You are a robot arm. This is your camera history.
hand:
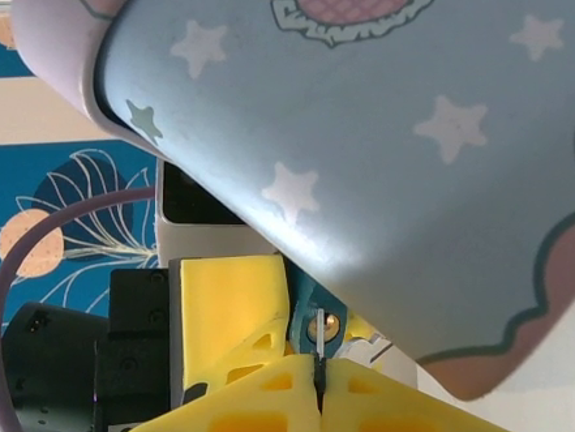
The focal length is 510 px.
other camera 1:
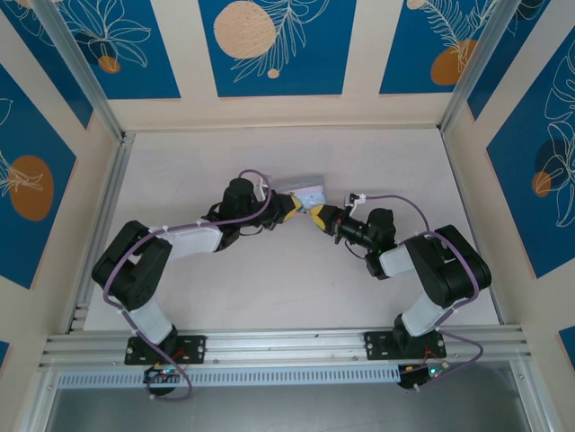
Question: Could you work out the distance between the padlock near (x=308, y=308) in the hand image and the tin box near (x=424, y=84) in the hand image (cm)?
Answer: approx. 7.3cm

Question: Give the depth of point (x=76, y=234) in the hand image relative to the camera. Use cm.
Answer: approx. 80.5cm

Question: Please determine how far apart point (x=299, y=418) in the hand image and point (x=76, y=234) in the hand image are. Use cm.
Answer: approx. 80.4cm

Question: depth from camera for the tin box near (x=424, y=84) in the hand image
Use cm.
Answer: approx. 5.3cm

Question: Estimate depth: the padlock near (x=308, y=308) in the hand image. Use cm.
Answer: approx. 11.7cm

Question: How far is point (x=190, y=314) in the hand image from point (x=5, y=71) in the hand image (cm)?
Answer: approx. 85.0cm

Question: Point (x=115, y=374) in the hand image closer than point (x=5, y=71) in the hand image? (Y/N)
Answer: Y

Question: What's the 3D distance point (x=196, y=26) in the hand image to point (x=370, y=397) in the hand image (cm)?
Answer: approx. 5.6cm

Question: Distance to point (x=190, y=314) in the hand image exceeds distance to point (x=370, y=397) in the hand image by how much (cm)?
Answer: approx. 5.8cm

